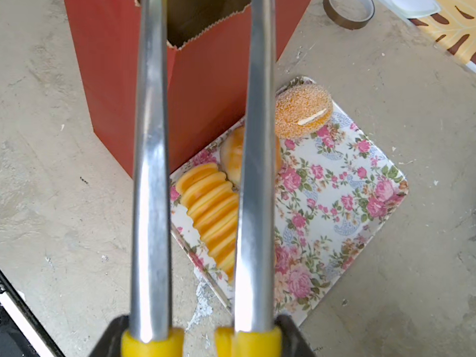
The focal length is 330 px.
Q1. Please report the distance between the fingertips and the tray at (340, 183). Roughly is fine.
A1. 41 cm

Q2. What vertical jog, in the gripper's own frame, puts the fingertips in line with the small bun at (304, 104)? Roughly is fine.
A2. down 6 cm

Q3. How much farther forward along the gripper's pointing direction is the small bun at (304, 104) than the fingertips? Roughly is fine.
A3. 35 cm

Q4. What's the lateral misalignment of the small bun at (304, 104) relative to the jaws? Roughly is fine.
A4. right 13 cm

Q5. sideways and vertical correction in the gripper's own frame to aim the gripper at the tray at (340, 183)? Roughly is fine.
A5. right 19 cm, then down 16 cm

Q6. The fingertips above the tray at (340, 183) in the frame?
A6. no

